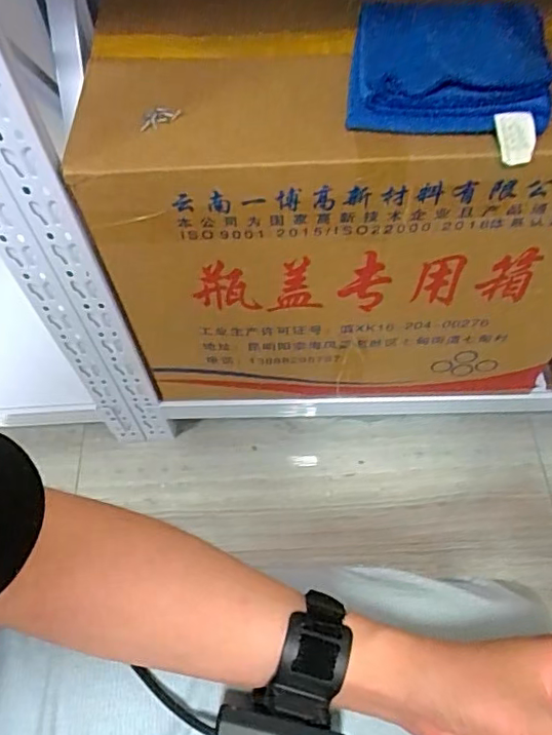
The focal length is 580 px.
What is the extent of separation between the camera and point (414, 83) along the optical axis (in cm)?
55.2

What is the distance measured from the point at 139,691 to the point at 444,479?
77.0cm

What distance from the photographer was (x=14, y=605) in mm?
287

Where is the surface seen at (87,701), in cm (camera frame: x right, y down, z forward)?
(-10.9, 19.4, 33.0)

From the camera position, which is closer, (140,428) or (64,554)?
(64,554)

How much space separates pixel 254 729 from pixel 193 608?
7.0 centimetres

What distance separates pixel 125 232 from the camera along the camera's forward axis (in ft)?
2.01

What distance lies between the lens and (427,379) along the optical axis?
86.8cm

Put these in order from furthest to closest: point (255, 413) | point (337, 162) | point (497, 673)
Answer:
point (255, 413)
point (337, 162)
point (497, 673)

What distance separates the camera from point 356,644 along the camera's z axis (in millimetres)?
310

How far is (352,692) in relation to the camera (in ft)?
1.01

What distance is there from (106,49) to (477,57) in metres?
0.39

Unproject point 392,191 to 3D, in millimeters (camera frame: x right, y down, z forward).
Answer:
(110, -166, 562)

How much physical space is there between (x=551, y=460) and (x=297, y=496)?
0.44 metres

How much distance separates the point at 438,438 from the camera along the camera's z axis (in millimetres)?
1033

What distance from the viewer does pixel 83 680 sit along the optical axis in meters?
0.33

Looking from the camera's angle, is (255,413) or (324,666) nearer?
(324,666)

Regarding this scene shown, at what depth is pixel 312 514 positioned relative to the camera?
3.215ft

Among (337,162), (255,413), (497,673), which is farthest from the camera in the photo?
(255,413)

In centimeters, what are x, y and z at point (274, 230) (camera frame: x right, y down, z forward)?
(-0.2, -14.0, 60.3)

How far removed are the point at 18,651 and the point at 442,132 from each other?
1.740 feet

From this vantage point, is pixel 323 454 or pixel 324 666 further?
pixel 323 454

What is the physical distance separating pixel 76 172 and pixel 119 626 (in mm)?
416
